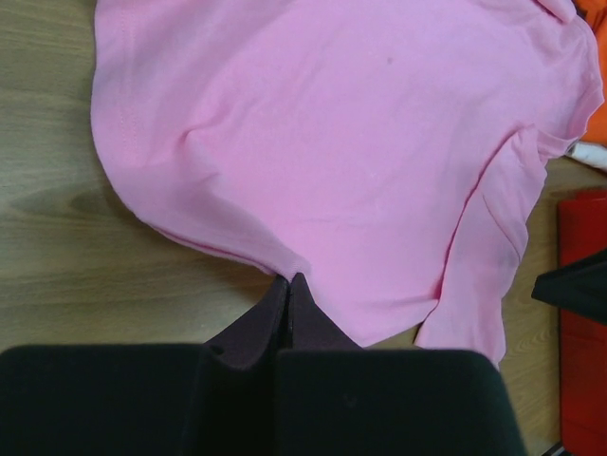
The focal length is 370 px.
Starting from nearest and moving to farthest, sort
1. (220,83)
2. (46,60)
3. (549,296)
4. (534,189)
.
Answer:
(46,60) < (220,83) < (549,296) < (534,189)

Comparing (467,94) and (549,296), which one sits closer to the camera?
(549,296)

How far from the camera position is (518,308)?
0.506m

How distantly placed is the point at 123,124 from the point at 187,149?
0.125ft

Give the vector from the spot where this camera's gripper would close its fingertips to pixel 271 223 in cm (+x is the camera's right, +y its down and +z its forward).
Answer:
(-2.0, -2.5, 13.2)

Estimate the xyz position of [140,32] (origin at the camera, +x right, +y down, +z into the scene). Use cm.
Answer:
(-10.1, -12.2, 22.4)

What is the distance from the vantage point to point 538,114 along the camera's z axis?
1.657 feet

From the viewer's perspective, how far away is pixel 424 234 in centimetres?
38.3

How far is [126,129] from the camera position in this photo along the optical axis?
8.63 inches

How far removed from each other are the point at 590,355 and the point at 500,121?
37.1 centimetres

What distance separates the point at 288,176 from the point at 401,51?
7.17 inches

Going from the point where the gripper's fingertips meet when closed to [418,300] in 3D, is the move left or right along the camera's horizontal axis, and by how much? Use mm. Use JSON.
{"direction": "right", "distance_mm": 122}

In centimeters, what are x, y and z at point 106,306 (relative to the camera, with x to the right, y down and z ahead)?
(-12.3, 4.5, 22.7)

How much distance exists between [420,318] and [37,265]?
0.327 m

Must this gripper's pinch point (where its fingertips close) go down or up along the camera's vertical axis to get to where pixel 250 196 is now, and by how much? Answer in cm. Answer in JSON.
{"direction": "up", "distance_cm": 4.5}

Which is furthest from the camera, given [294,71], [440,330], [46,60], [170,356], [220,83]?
[440,330]

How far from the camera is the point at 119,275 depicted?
23.0cm

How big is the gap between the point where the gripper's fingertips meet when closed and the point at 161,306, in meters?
0.134

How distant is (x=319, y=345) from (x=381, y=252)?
28.3cm

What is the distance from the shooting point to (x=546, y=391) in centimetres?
56.3

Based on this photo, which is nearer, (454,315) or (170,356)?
(170,356)

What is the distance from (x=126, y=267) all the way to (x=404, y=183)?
0.258 meters

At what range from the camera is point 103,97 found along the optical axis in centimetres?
21.4

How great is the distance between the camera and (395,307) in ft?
1.176

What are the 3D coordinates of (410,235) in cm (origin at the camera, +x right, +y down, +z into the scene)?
(10.4, 0.3, 37.2)

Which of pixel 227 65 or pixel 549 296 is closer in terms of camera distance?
pixel 227 65

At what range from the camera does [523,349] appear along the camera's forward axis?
51.7 cm
